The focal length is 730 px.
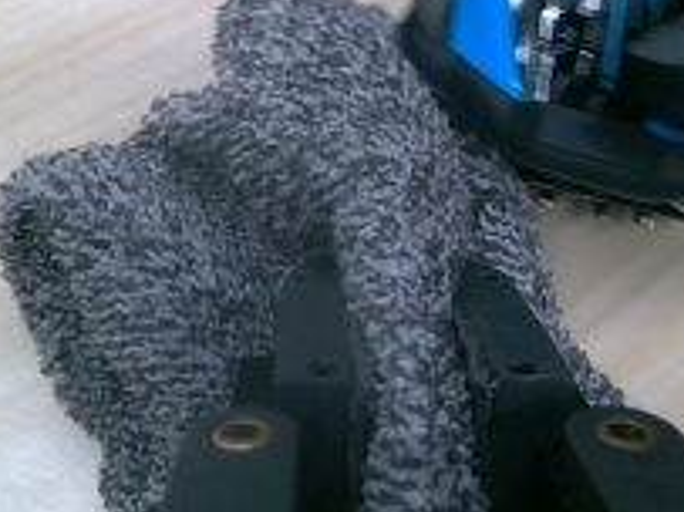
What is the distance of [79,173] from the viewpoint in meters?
0.089

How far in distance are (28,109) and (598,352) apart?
0.386 ft

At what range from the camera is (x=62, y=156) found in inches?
3.54

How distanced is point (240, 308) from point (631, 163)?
64 mm

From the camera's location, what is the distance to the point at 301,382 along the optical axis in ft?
0.231

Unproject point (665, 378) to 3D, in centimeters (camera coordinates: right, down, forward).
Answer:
(5.9, 2.2, 13.3)

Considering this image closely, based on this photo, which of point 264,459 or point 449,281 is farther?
point 449,281

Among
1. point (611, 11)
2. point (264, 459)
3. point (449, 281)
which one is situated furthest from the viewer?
point (611, 11)

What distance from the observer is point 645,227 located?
0.476ft

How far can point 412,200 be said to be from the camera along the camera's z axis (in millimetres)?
87

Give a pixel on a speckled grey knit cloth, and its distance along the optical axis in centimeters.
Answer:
(281, 207), 8.9 centimeters

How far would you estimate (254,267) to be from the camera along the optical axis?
91mm

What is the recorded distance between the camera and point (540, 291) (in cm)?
10.0

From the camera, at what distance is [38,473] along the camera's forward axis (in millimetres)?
116

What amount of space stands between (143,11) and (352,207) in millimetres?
92

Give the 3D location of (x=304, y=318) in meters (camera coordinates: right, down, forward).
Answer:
(-0.004, 0.007, 0.080)

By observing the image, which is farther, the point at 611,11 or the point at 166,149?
the point at 611,11
